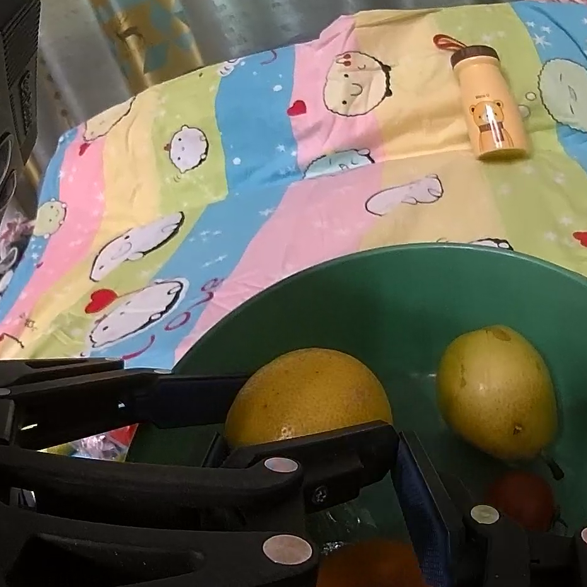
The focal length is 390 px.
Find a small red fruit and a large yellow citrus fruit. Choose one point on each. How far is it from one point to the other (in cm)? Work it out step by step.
Small red fruit: at (524, 498), depth ~ 12.9 cm
Large yellow citrus fruit: at (306, 397), depth ~ 11.2 cm
Gap in the image plane ~ 9.8 cm
Depth gap = 12.9 - 11.2 = 1.7 cm
Straight-line distance = sqrt(gap in the image plane**2 + depth gap**2) = sqrt(9.8**2 + 1.7**2) = 9.9 cm
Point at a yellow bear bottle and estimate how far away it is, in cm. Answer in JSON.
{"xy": [492, 101], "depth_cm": 34.2}
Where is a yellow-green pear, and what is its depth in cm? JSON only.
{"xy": [499, 391], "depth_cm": 14.3}
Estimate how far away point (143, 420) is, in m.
0.124
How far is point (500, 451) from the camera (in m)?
0.146
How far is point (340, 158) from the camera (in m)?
0.496
